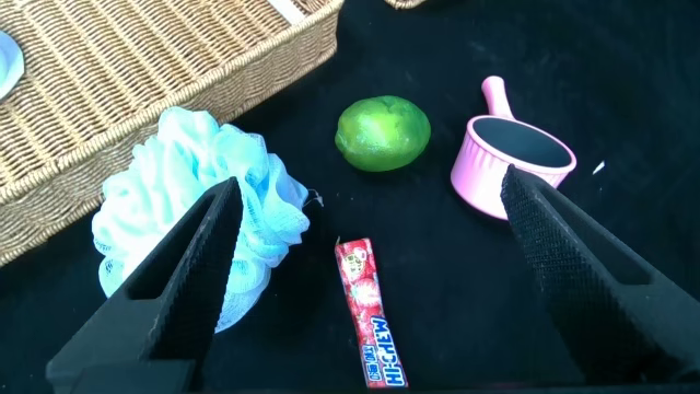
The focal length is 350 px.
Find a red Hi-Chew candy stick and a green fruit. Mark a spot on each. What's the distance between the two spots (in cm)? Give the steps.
Red Hi-Chew candy stick: pixel (385, 375), depth ≈ 25.5 cm
Green fruit: pixel (383, 136), depth ≈ 28.0 cm
Offset in the image plane ≈ 17.8 cm
Depth offset = 28.0 − 25.5 = 2.5 cm
Distance = √(offset in the image plane² + depth offset²) = √(17.8² + 2.5²) = 18.0 cm
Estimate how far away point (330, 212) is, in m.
0.31
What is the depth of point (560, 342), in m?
0.29
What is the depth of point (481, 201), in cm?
28.4
